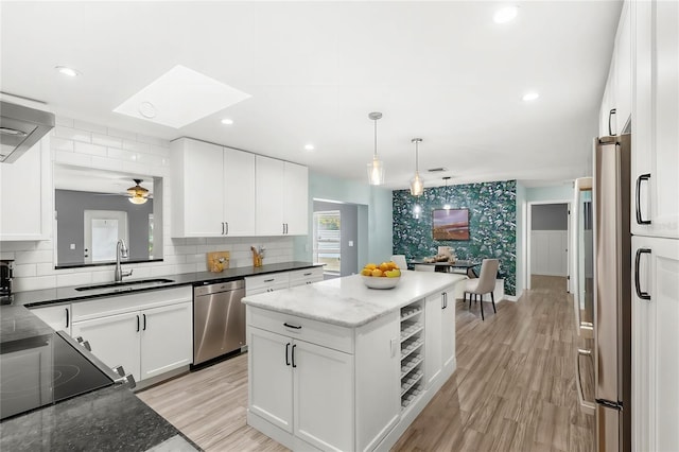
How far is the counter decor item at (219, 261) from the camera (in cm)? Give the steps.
Endpoints: (206, 261), (229, 261)
Actual span ~ 28.7 cm
Apparent span = 229 - 206 = 23 px
Focal length ~ 320 px
Depth = focal length * actual span / apparent span = 320 * 28.7 / 23 = 399.3 cm
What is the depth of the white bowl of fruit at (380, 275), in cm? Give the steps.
Endpoints: (360, 274), (401, 274)
Actual span ~ 32.1 cm
Apparent span = 401 - 360 = 41 px
Depth = focal length * actual span / apparent span = 320 * 32.1 / 41 = 250.5 cm
